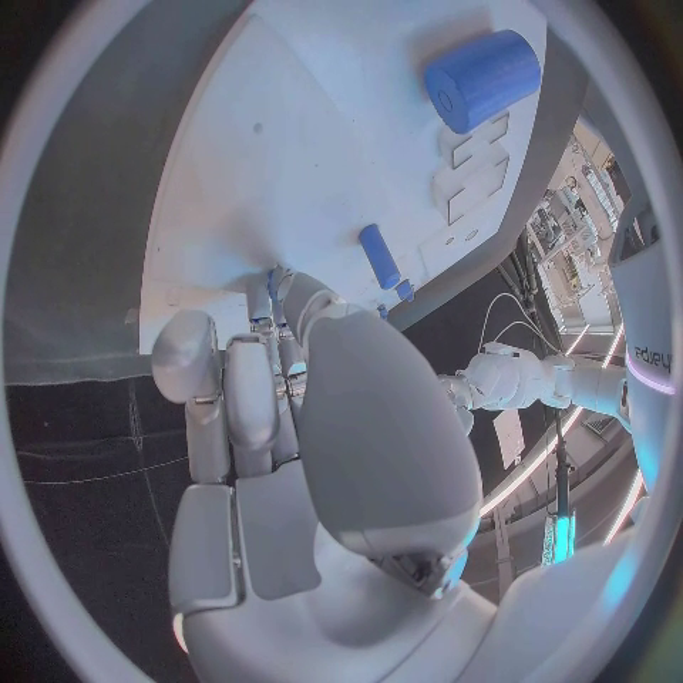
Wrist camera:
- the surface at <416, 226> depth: 17.0 cm
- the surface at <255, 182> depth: 7.8 cm
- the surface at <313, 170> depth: 8.8 cm
